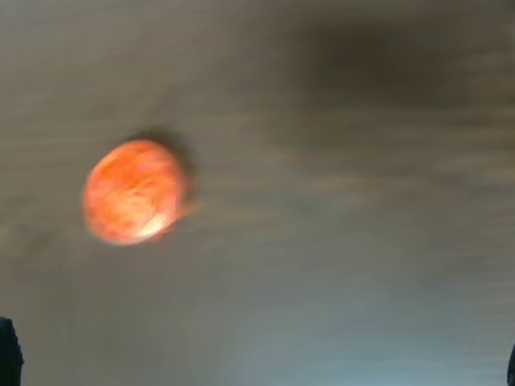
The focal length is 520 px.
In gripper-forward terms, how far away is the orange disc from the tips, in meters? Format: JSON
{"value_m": 0.170}
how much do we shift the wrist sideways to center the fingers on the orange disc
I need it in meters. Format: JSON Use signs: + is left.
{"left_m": 0.065}
